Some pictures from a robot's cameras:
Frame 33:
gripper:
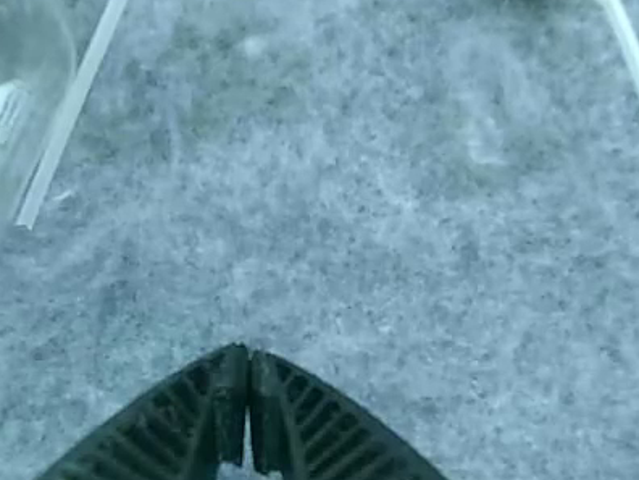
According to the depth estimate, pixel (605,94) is one hundred thirty-eight millimetres from the camera.
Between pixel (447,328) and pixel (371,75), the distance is fifty millimetres.
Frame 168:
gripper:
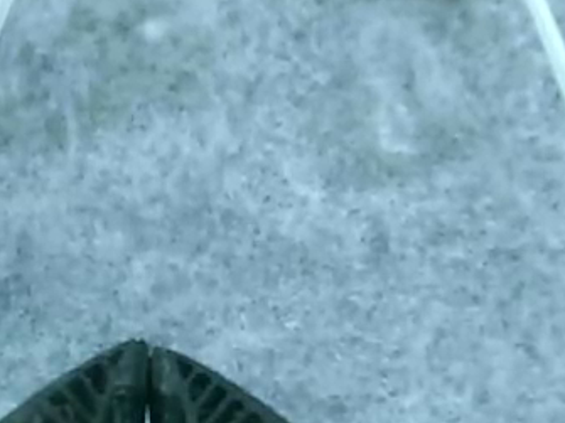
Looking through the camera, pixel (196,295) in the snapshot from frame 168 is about one hundred thirty-four millimetres away.
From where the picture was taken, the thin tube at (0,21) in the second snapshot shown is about one hundred thirty-nine millimetres away.
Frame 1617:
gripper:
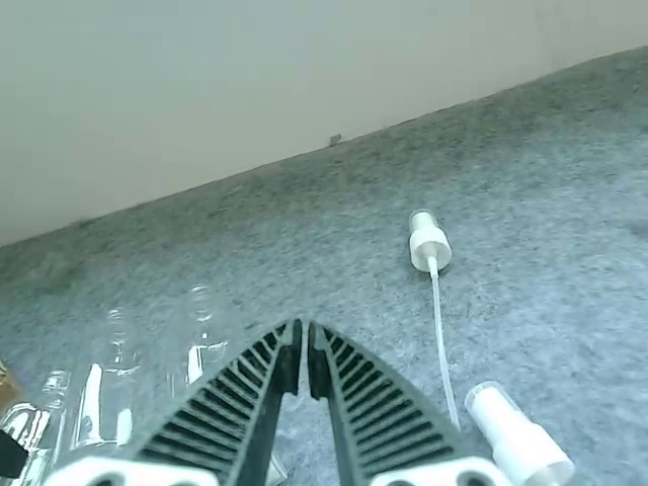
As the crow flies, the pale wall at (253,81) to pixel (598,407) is three hundred thirty-seven millimetres.
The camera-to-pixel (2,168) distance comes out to four hundred six millimetres.
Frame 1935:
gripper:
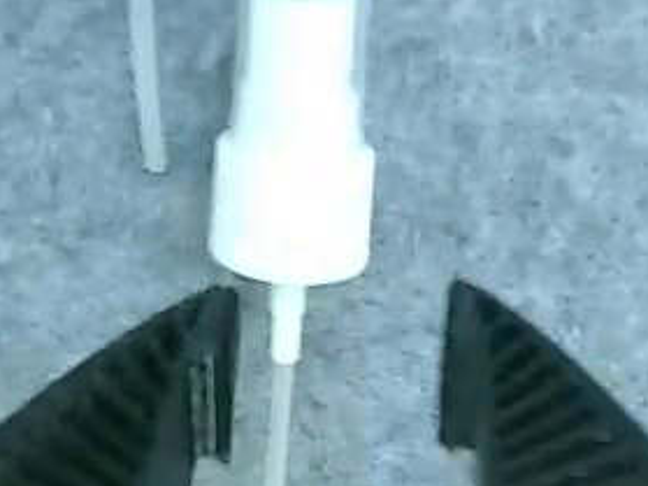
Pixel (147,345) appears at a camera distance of one hundred sixteen millimetres.
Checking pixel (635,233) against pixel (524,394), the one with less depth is pixel (524,394).
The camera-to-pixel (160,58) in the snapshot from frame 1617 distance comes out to three hundred sixty-seven millimetres.
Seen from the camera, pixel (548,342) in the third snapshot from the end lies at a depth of one hundred thirty-five millimetres.
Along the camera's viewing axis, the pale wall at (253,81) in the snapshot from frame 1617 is three hundred eighty-eight millimetres out.
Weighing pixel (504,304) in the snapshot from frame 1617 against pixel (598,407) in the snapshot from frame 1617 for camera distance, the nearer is pixel (598,407) in the snapshot from frame 1617.
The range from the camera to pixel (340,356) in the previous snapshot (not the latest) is one hundred nine millimetres.
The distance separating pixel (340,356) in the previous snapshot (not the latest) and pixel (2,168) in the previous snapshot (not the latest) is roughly four hundred thirty-two millimetres.
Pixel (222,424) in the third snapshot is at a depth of eighty-eight millimetres.
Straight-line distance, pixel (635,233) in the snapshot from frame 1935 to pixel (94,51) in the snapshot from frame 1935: eighty-seven millimetres.
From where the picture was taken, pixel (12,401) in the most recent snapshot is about one hundred seventy-six millimetres away.
